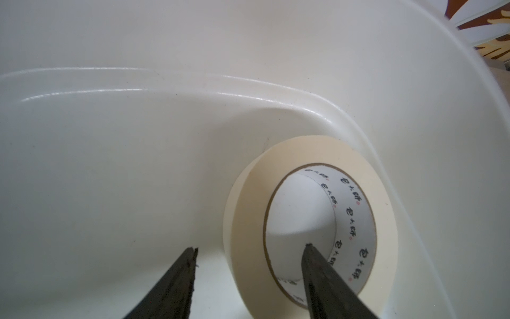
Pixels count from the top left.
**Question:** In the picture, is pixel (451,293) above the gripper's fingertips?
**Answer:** no

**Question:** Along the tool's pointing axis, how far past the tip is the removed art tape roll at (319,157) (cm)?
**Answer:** 4.5

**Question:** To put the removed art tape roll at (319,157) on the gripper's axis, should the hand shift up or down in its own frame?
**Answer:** up

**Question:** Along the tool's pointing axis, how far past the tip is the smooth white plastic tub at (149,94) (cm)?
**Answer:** 6.6

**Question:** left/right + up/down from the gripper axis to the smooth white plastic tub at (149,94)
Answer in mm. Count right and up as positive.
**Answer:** [-72, 68]

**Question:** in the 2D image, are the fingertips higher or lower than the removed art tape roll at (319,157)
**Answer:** lower

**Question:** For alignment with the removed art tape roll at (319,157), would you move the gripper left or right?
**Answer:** right

